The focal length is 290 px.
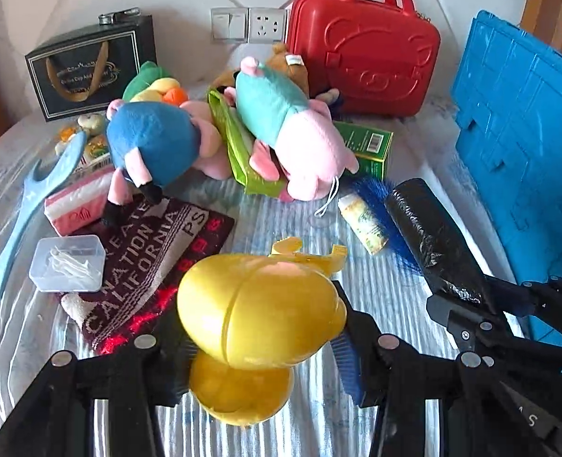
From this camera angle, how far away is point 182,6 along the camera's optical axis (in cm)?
45.0

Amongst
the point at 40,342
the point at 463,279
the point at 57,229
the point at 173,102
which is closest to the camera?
the point at 463,279

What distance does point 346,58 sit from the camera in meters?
0.43

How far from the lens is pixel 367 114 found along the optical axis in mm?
528

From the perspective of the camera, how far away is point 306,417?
227 mm

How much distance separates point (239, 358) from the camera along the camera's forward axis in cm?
7.7

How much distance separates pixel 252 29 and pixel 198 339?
63.6cm

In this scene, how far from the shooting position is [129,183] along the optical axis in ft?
0.96

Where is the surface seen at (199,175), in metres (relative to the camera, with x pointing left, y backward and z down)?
(0.116, -0.400, -0.076)

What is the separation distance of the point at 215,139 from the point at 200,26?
0.39 metres

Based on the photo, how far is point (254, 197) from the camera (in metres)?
0.38

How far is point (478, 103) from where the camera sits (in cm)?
37.3

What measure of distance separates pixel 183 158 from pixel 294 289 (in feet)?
0.86

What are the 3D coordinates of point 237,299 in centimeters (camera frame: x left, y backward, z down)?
(1.2, -7.8, 2.0)

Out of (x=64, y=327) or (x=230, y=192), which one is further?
(x=230, y=192)

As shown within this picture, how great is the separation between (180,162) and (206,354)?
0.839ft

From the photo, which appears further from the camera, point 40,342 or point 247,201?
point 247,201

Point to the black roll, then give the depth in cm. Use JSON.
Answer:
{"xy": [430, 233], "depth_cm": 16.0}
